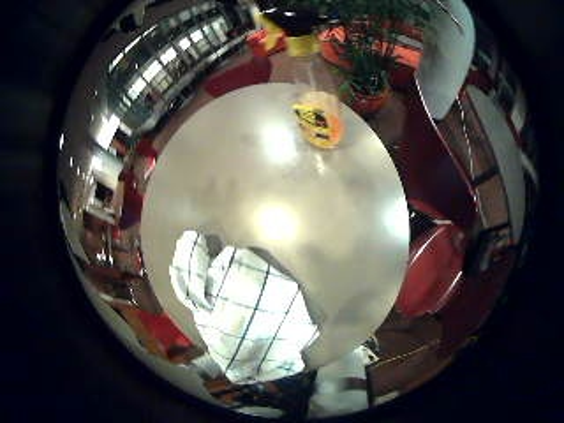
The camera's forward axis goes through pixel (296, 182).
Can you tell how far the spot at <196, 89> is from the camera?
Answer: about 113.7 inches
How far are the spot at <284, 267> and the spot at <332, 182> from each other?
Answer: about 6.8 inches
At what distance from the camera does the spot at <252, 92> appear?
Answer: about 16.3 inches
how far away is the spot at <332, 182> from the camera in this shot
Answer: about 9.4 inches
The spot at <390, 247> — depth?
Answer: about 7.0 inches
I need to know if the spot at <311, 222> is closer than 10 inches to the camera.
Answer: yes
